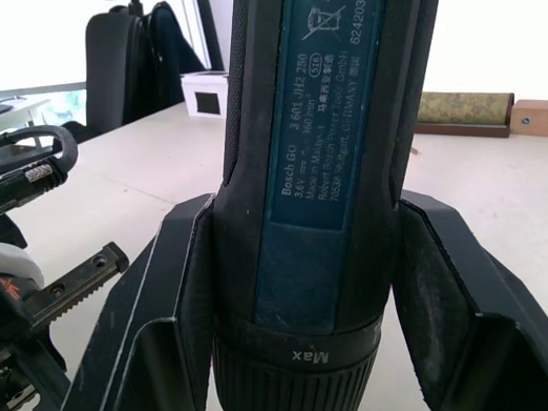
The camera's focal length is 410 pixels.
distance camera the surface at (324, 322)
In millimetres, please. Around 77mm.
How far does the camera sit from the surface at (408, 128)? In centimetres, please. Its depth is about 6.9cm.
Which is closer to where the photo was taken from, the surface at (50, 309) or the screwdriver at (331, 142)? Should be the screwdriver at (331, 142).
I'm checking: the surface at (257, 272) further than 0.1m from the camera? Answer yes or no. no
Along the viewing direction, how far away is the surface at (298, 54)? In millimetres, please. Looks like 64mm.
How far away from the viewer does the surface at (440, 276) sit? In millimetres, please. The surface at (440, 276) sits about 66mm away.
